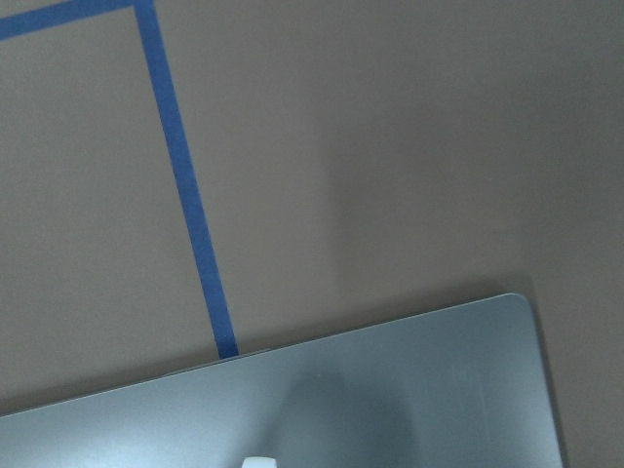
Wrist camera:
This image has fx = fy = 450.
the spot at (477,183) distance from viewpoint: 0.225 metres.
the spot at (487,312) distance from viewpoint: 0.218 metres.
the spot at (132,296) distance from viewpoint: 0.230 metres.
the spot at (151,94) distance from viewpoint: 0.223 metres.
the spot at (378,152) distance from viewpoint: 0.224 metres.
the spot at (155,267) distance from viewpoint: 0.229 metres.
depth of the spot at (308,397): 0.221 metres.
